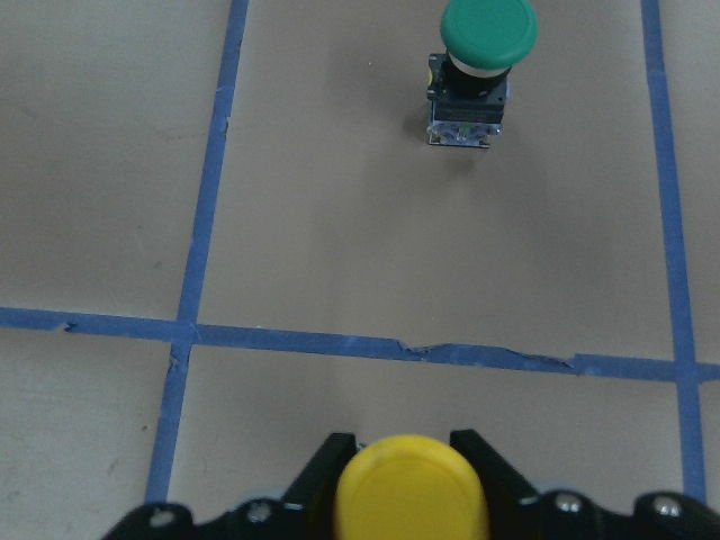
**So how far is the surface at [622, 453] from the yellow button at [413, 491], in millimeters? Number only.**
152

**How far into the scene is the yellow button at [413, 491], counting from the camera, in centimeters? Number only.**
13

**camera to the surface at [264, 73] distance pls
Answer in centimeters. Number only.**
29

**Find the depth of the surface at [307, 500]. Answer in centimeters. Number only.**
11

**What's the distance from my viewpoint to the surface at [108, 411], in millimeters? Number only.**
247

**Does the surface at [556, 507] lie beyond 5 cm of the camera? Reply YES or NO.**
YES

